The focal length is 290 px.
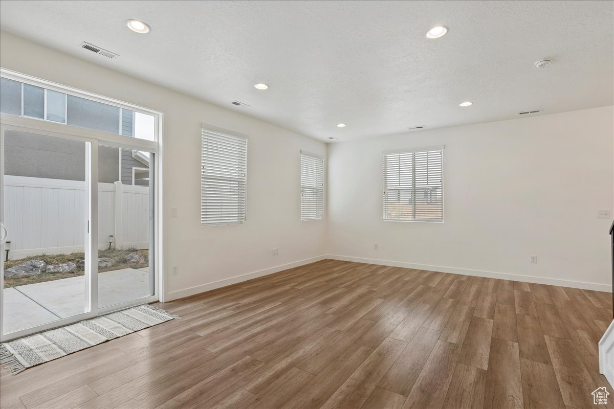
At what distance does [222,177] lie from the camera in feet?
14.9

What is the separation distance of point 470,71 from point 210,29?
278 centimetres

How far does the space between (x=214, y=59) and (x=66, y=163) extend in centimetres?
195

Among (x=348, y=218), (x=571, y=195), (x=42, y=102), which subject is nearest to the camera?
(x=42, y=102)

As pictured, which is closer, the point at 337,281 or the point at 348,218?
the point at 337,281

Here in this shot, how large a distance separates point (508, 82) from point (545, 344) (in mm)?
2920

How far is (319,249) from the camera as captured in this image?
22.4ft

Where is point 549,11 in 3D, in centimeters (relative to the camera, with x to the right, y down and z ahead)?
(189, -151, 225)

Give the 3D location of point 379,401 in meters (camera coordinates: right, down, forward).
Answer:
(0.47, 1.28, 1.87)

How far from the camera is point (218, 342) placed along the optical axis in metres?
2.67

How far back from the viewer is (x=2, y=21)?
242 cm

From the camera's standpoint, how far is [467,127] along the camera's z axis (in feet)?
17.7

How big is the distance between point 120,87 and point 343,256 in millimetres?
5302

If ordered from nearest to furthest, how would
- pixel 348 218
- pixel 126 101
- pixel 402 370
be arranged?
pixel 402 370
pixel 126 101
pixel 348 218

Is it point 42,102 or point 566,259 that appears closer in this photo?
point 42,102

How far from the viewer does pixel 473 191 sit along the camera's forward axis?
5.34 metres

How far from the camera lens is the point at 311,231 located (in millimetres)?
6559

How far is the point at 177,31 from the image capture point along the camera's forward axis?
254 cm

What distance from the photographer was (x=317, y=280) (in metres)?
4.92

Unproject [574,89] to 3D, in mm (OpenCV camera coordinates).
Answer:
(3453, -1487, 3711)

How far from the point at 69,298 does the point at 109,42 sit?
2672mm

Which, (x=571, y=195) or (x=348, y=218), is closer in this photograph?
(x=571, y=195)

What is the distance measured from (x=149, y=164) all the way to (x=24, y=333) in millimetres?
2133
